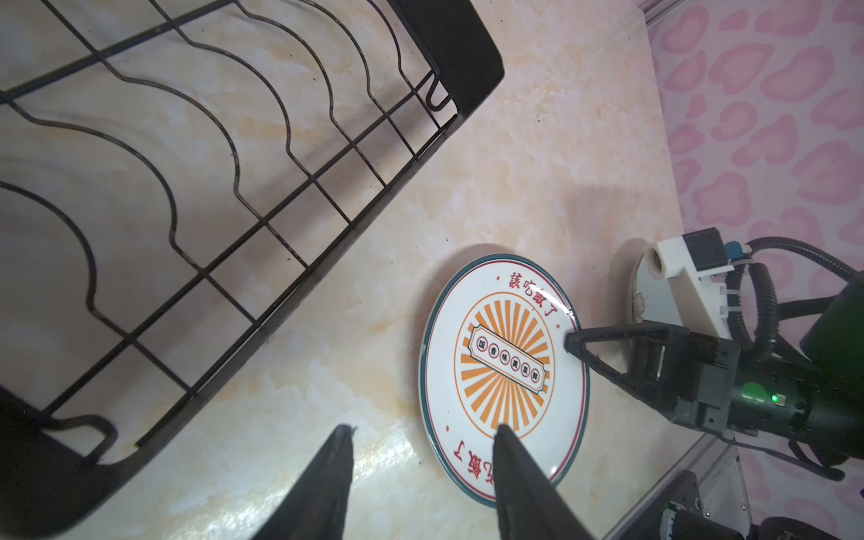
How far to the side of the end effector does the white plate at (499, 374) lie? Answer in a sentence.
The arm's lateral step to align the jaws with the white plate at (499, 374) is 0.069 metres to the right.
What distance separates the white plate at (499, 374) from the camera? Answer in a sentence.
By my estimate, the white plate at (499, 374) is 0.254 metres from the camera.
